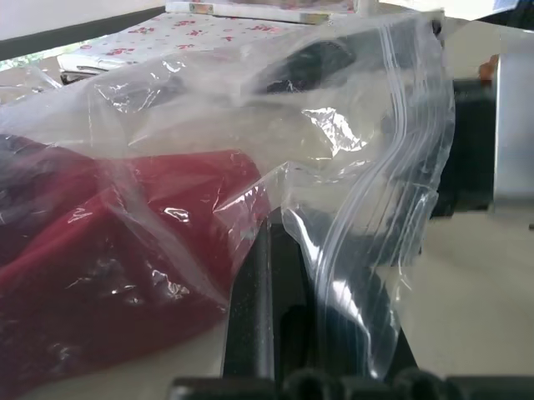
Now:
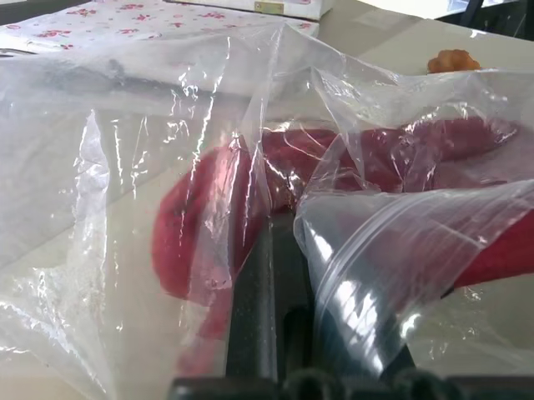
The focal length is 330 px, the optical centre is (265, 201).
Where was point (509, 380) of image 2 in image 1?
on the gripper
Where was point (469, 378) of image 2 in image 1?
on the gripper
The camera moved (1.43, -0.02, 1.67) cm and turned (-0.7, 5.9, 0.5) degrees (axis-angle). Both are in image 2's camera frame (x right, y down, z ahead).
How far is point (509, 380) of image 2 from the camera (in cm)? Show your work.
Same point in image 1: it moves with the camera, so can't triangulate
Estimated depth ≈ 4.3 cm
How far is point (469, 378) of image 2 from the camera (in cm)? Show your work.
Same point in image 1: it moves with the camera, so can't triangulate
Estimated depth ≈ 4.4 cm
